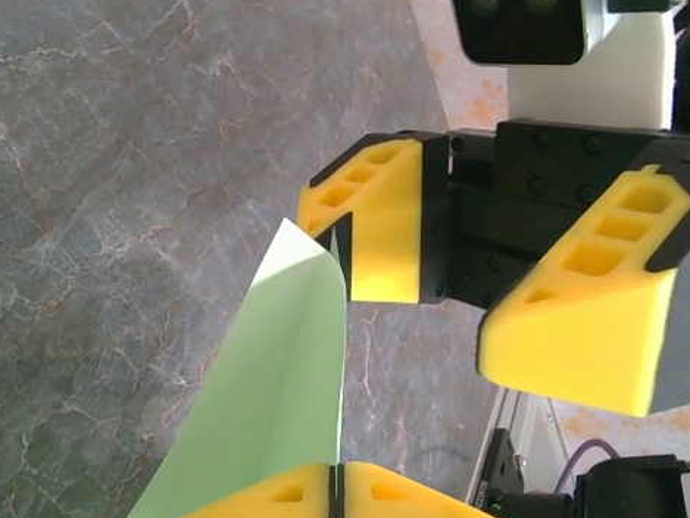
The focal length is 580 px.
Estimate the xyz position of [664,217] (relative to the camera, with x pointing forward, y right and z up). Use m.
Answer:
(0.128, 0.070, 0.009)

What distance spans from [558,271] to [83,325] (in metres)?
0.15

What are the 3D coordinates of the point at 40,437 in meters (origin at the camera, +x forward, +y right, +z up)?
(0.165, -0.089, -0.052)

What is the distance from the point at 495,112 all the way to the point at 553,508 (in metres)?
0.41

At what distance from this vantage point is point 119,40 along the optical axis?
226 millimetres

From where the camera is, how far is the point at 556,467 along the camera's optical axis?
28.22 inches

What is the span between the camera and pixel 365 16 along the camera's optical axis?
0.46 metres

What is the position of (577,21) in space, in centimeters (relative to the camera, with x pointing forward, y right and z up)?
(15.6, 6.1, 6.3)

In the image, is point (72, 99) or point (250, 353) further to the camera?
point (72, 99)

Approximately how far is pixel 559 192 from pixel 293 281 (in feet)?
0.31

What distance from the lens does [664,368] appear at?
12.3 cm

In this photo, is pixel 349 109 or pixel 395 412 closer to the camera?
pixel 395 412

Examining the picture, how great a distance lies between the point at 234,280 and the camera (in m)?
0.26

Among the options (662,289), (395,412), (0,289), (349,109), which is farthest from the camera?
(349,109)

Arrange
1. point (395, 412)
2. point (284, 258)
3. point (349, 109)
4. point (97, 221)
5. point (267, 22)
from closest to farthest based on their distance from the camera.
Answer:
point (284, 258), point (97, 221), point (267, 22), point (395, 412), point (349, 109)

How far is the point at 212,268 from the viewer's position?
0.24 m

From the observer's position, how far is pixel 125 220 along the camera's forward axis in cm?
21.0

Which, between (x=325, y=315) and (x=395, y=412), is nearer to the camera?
(x=325, y=315)

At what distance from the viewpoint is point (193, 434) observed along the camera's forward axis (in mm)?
125

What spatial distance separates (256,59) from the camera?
1.017ft

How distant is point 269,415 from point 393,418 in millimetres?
251

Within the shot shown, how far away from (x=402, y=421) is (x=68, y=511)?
24.1 centimetres

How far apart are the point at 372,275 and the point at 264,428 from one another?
2.82 inches
